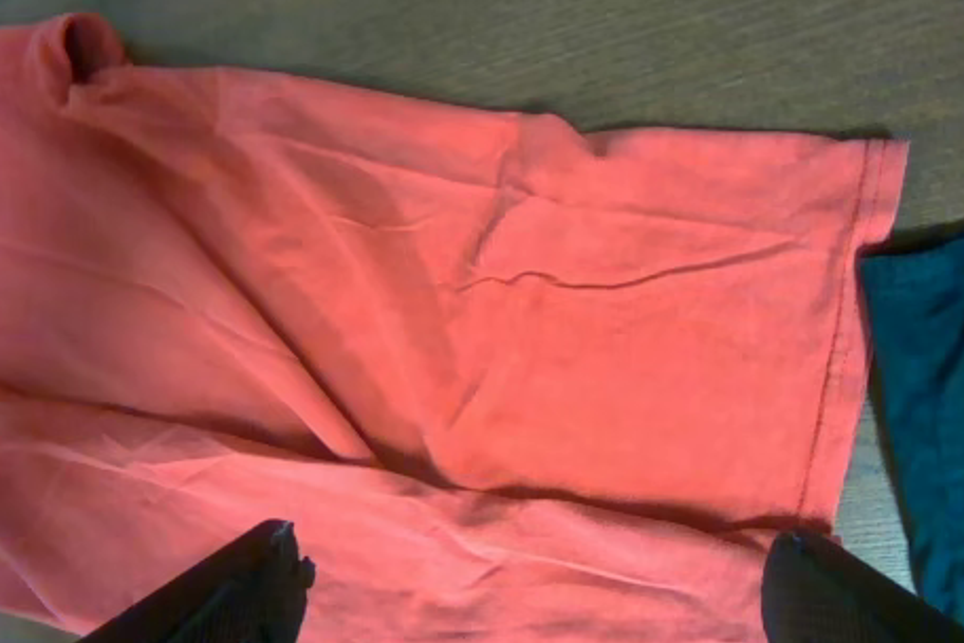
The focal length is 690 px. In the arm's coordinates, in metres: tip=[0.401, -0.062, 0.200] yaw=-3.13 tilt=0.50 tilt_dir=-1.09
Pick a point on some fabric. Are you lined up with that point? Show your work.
Fabric: pixel (258, 295)
Where the gripper would land: (652, 396)
Offset right in the picture ≈ -0.197 m
Offset up in the picture ≈ 0.044 m
Picture right, in the arm's axes = (cos(yaw), sin(yaw)) = (cos(-3.13), sin(-3.13)) = (-1.000, -0.012)
Picture up, in the arm's axes = (-sin(yaw), cos(yaw)) = (0.012, -1.000)
Move = offset right × picture right + offset up × picture up = -0.197 × (-1.000, -0.012) + 0.044 × (0.012, -1.000) = (0.198, -0.042) m
Target = tip + move = (0.401, -0.062) + (0.198, -0.042) = (0.599, -0.104) m
Distance to move = √(0.198² + (-0.042)²) = 0.202 m
Lined up (within 0.02 m)? 0.202 ≥ 0.02, so no
